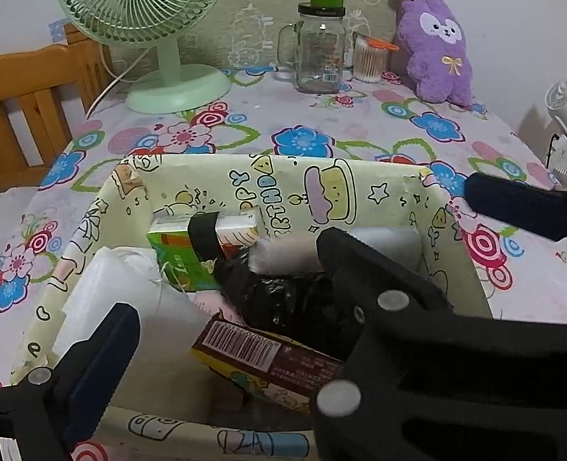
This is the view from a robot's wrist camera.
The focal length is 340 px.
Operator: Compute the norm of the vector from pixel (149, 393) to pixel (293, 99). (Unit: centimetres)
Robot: 44.1 centimetres
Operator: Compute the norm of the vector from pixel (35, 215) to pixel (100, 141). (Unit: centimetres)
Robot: 14.5 centimetres
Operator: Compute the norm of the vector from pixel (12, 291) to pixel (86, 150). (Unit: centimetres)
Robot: 22.1 centimetres
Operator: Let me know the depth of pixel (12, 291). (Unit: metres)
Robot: 0.216 metres
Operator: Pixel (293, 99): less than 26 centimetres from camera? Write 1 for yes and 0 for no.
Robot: 0
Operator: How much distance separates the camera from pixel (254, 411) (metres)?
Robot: 0.167 metres
